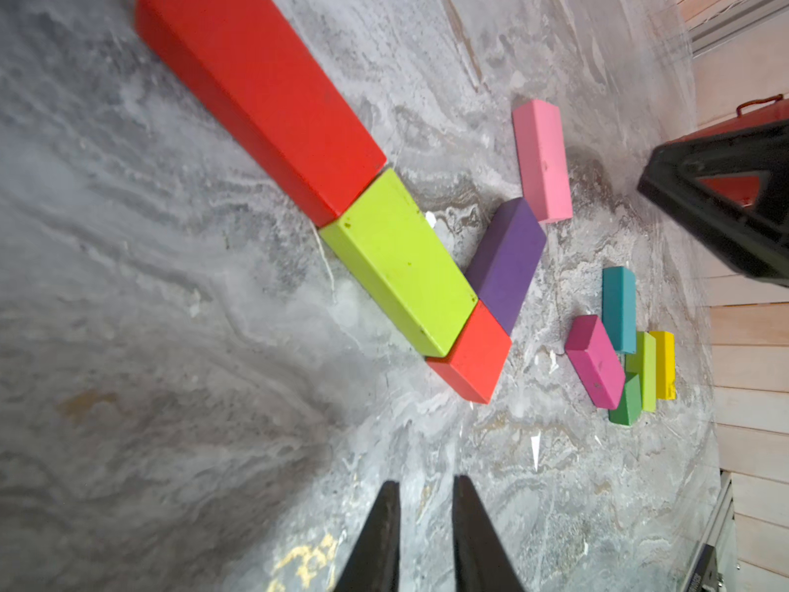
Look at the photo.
| TCP vertical move in camera frame for the red block seen at (230, 46) | Up |
| hand lateral shift for the magenta brick seen at (588, 346) | Right: 10 cm |
| lateral move to align with the red block seen at (230, 46) | Left: 5 cm |
| the teal block seen at (618, 276) L-R distance from jaws | Right: 14 cm |
| tool tip to the teal block seen at (618, 276) along axis | 17 cm |
